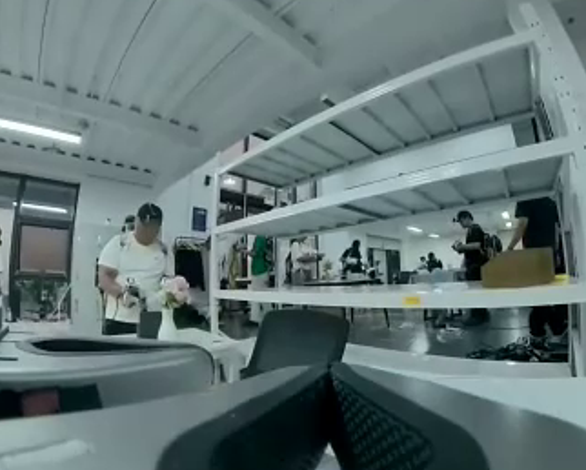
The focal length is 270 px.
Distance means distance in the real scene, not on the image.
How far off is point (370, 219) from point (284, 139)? The estimated distance from point (370, 219) to point (284, 139) is 0.68 m.
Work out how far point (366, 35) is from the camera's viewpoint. The scene depth at point (366, 35) is 1.70 m.
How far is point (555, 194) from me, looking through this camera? The estimated depth of point (555, 194) from the camera is 0.89 m.
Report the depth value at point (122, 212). From the viewpoint of this photo, point (122, 212) is 4.35 m away.
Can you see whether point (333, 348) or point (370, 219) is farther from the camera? Of point (333, 348) and point (370, 219), the more remote from the camera is point (370, 219).
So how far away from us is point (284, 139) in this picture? The distance between the lens and point (284, 139) is 1.44 m.
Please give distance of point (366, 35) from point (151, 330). Point (366, 35) and point (151, 330) are 2.38 m apart.
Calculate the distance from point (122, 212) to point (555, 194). The straight-line distance between point (122, 212) and point (555, 194) is 5.33 m.
